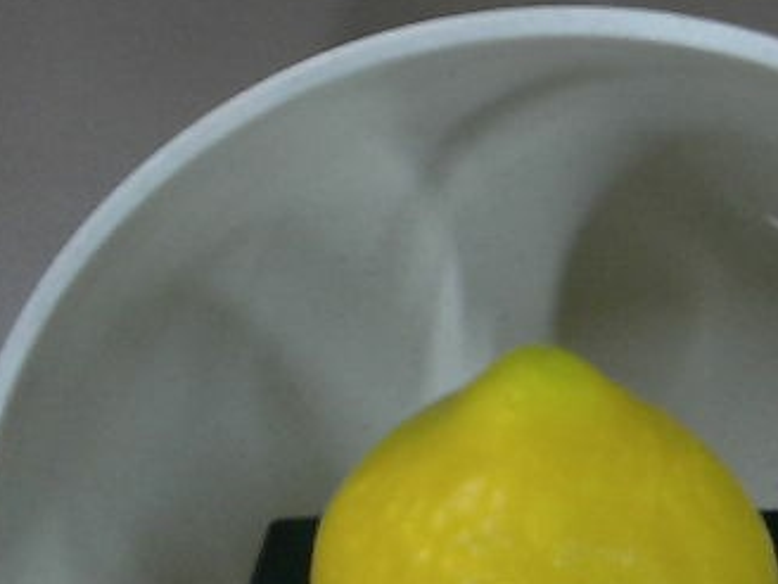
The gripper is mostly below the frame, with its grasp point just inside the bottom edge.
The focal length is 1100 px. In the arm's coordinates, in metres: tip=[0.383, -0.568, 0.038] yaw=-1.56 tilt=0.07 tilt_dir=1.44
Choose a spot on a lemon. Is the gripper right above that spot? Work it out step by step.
Lemon: at (551, 551)
Going straight down, the gripper lands at: (524, 457)
Gap right in the image ~ 0.003 m
Gap up in the image ~ 0.020 m (measured in the arm's xy plane; from this camera angle, the point appears below the landing spot)
Image right, in the arm's axes = (cos(yaw), sin(yaw)) = (cos(-1.56), sin(-1.56)) = (0.011, -1.000)
Image up, in the arm's axes = (-sin(yaw), cos(yaw)) = (1.000, 0.011)
Move = gap right * image right + gap up * image up = 0.003 * (0.011, -1.000) + 0.020 * (1.000, 0.011) = (0.020, -0.003) m
New position = tip + move = (0.383, -0.568) + (0.020, -0.003) = (0.403, -0.571) m
Distance to move = sqrt(0.020**2 + (-0.003)**2) = 0.02022 m
Lined up (within 0.02 m)? 0.02022 >= 0.02, so no
